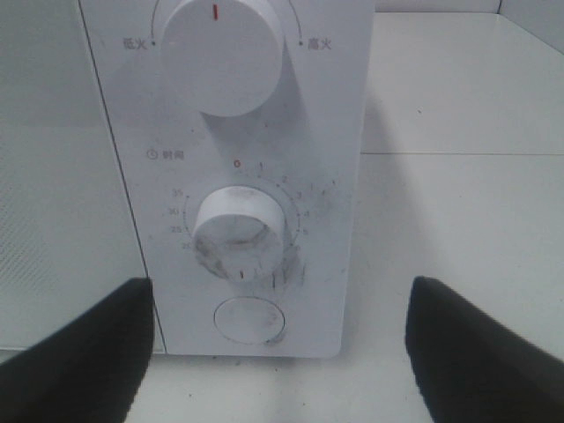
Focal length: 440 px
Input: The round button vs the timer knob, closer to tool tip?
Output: Nearer: the timer knob
